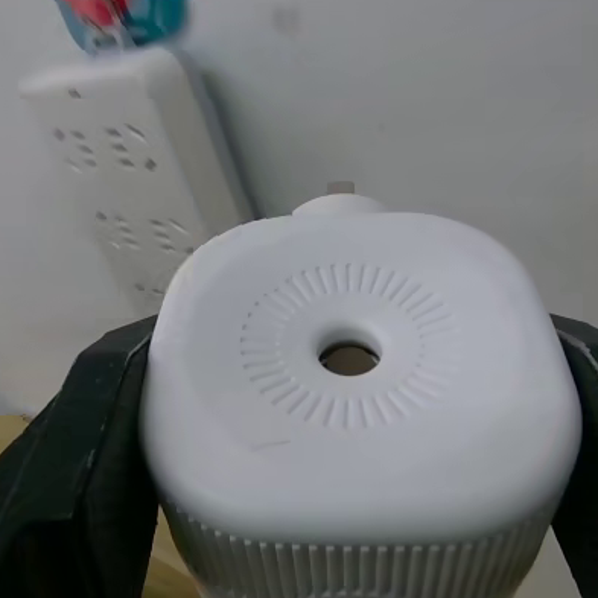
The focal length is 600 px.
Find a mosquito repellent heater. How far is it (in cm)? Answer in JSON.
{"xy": [362, 417], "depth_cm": 7.1}
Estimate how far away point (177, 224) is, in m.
0.279
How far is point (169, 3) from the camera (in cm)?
24.5
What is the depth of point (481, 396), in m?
0.071
